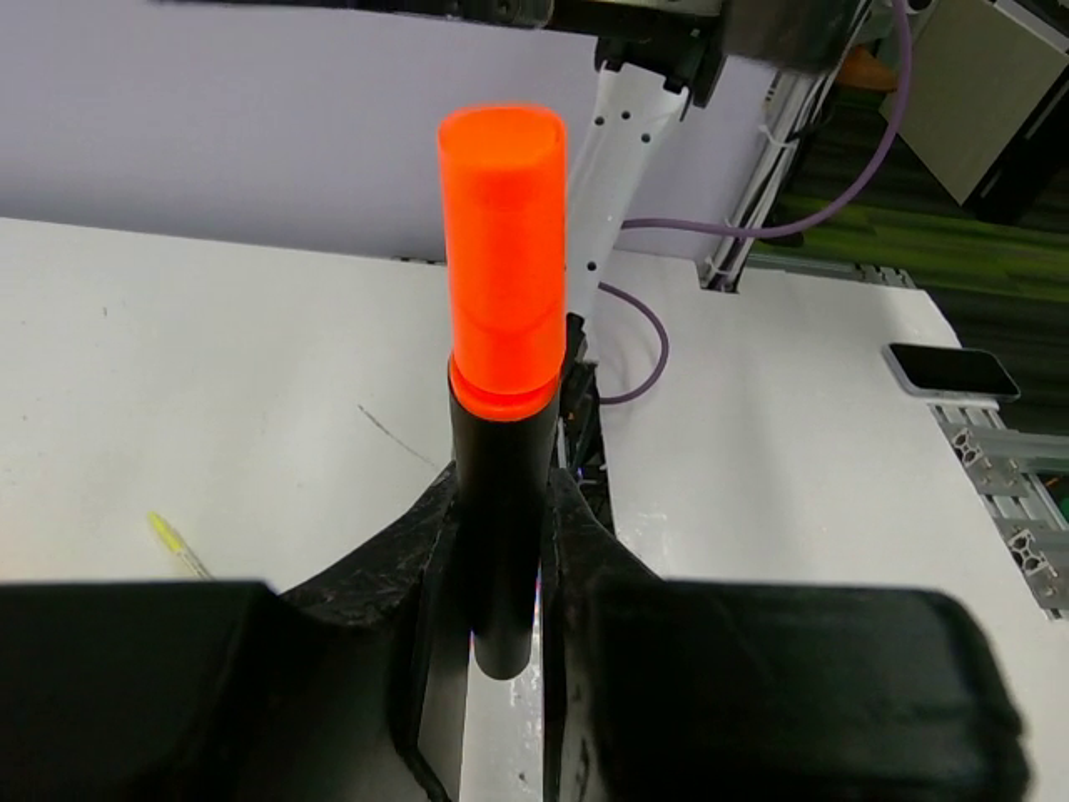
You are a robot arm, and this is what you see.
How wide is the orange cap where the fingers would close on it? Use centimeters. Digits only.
1.4

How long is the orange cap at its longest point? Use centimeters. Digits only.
4.1

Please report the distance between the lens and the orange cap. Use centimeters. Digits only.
7.3

